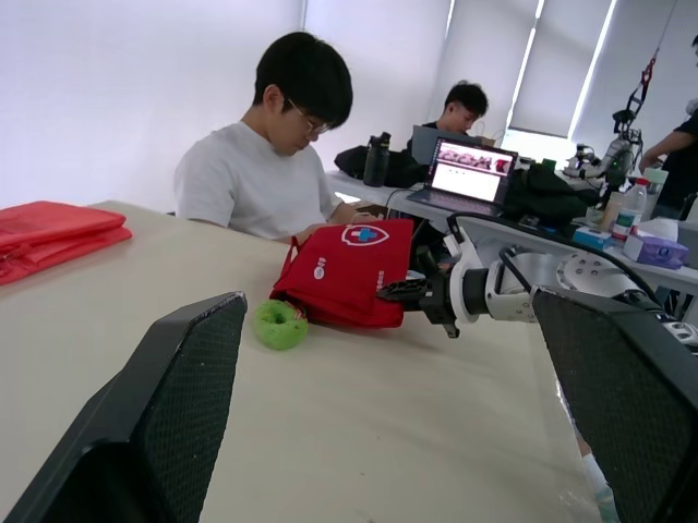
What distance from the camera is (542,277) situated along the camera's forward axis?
1.340ft

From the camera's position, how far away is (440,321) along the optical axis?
1.543 ft

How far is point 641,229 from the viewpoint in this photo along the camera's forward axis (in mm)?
1253

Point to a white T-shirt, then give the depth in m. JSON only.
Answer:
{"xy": [256, 175], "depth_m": 0.985}

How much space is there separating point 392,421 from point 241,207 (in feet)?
2.333

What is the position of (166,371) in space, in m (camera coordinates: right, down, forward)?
(-0.028, 0.017, 0.065)

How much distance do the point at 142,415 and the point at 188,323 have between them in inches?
0.82

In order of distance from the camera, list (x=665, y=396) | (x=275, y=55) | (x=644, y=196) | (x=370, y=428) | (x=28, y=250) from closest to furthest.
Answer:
(x=665, y=396) → (x=370, y=428) → (x=28, y=250) → (x=275, y=55) → (x=644, y=196)

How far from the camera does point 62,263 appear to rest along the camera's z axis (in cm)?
55.3

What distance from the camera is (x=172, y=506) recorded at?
0.065m

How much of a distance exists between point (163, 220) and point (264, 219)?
272mm

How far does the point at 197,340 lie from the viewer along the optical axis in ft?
0.248

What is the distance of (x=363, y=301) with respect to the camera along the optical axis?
49.5cm

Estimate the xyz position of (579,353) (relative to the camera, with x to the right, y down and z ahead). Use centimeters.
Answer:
(4.6, 1.8, 8.5)

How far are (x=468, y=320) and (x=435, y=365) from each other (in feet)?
0.202

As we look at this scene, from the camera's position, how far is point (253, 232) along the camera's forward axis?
100.1cm

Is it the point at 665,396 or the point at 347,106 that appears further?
the point at 347,106

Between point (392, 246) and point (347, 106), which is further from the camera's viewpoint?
point (347, 106)
